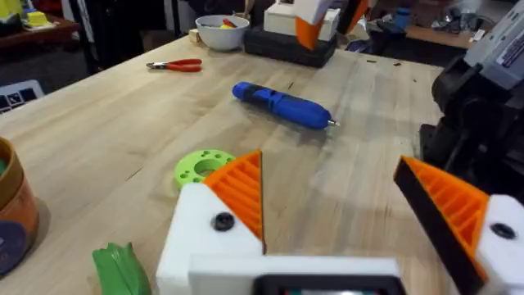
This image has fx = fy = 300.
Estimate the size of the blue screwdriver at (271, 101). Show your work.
Real size ~ 21.9 cm
Edge pixels: (232, 88), (338, 124)
Size in pixels = sqrt((338 - 232)**2 + (124 - 88)**2) = 112 px
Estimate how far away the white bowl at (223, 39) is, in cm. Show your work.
Real size ~ 12.4 cm
Edge pixels: (199, 32), (244, 32)
Size in pixels = 244 - 199 = 45 px
Distance = focal length * real size / size in pixels = 300 * 12.4 / 45 = 82.7 cm
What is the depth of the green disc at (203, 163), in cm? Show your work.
Real size ~ 8.2 cm
Edge pixels: (174, 178), (225, 152)
Size in pixels = sqrt((225 - 174)**2 + (178 - 152)**2) = 57 px
Distance = focal length * real size / size in pixels = 300 * 8.2 / 57 = 43.2 cm
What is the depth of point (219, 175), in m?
0.17
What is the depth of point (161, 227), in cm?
34.9
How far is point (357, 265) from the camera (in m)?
0.10
